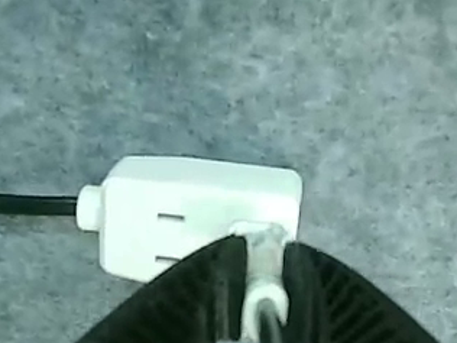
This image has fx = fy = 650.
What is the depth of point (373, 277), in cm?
18.1
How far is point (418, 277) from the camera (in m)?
0.180
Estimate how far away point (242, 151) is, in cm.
17.0
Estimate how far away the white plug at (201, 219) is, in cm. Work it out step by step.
Physical size ≈ 5.7 cm
Endpoints: (77, 219), (298, 219)
Apparent size = 298 − 77 = 221 px
Depth = focal length × physical size ÷ apparent size = 650 × 5.7 ÷ 221 = 16.8 cm
